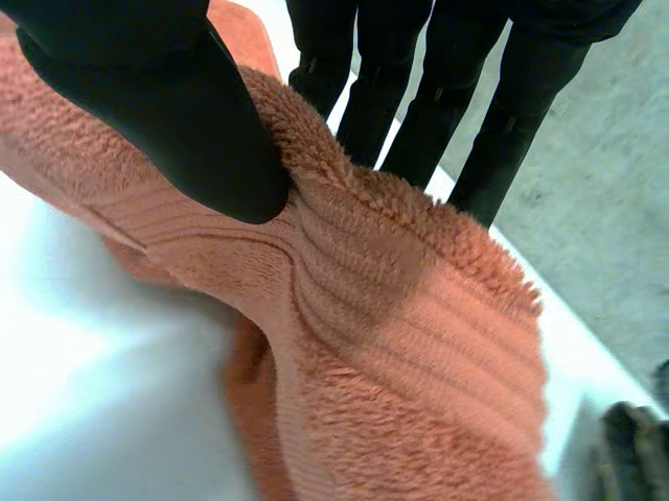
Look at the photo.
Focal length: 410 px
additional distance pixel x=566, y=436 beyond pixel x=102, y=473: 8.0 inches
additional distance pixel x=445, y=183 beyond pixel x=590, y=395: 7.9 inches
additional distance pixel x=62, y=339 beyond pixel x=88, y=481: 1.1 inches
